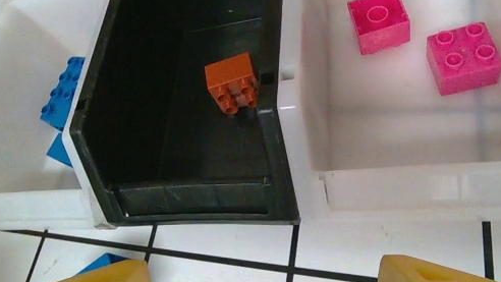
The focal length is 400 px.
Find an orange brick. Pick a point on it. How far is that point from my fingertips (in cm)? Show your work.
Where the fingertips would meet: pixel (262, 280), depth ≈ 9.3 cm
Orange brick: pixel (231, 83), depth ≈ 25.8 cm
Ahead = object depth - fingertip depth = 25.8 - 9.3 = 16.5 cm
Right of the fingertips ≈ -1.6 cm
Down from the fingertips ≈ -6.5 cm
Distance = √(ahead² + right² + down²) = √(16.5² + (-1.6)² + (-6.5)²) = 17.8 cm
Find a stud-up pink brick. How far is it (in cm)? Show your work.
Position in the image: (464, 60)
Edge pixels: (457, 28), (472, 88)
Size in pixels = √((472 - 457)² + (88 - 28)²) = 62 px
True size ≈ 3.6 cm
Distance = focal length · true size / size in pixels = 400 · 3.6 / 62 = 23.2 cm
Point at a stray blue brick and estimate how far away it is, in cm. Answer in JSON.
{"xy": [57, 153], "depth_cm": 29.4}
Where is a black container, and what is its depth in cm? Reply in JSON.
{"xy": [196, 2], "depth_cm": 30.6}
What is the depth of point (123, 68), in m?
0.260
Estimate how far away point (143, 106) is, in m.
0.276
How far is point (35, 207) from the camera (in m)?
0.269
